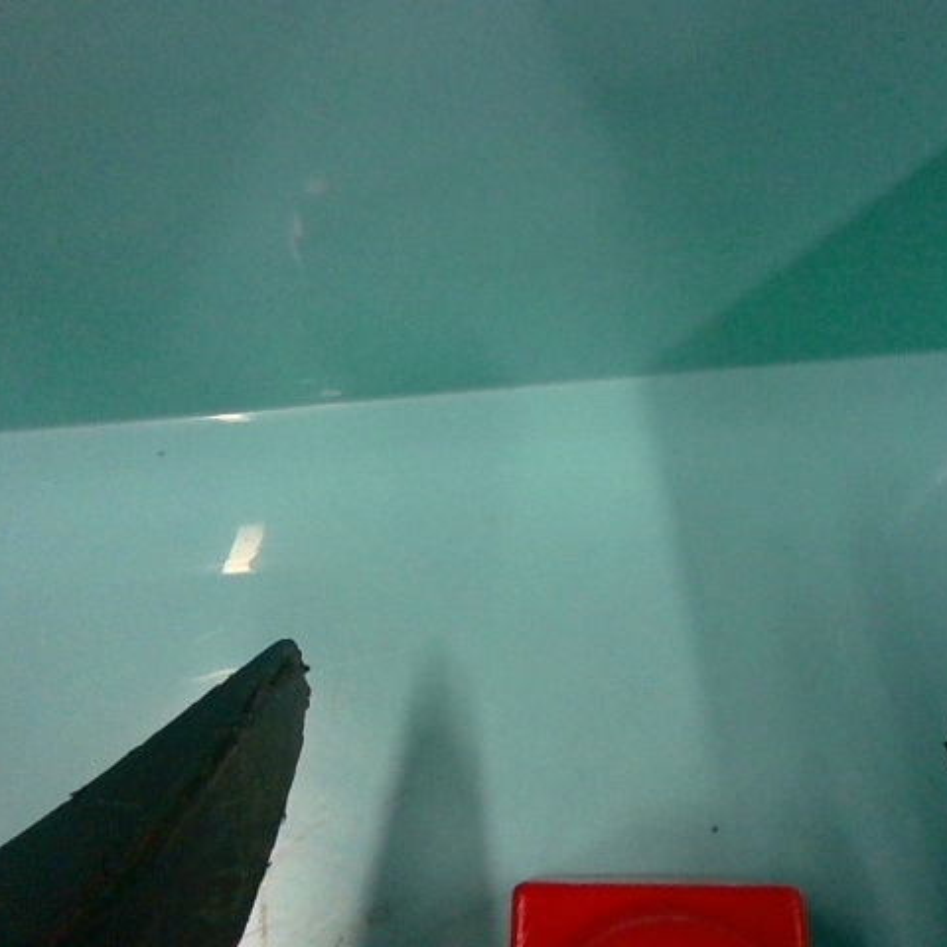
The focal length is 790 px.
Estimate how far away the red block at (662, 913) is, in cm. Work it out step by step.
True size ≈ 2.9 cm
Opposite edges: (513, 913), (803, 913)
Size in the image = 803 − 513 = 290 px
Depth = focal length × true size ÷ size in the image = 790 × 2.9 ÷ 290 = 7.9 cm
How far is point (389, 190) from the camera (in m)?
0.11
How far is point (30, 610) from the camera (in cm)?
13.3
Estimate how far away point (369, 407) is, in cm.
14.7
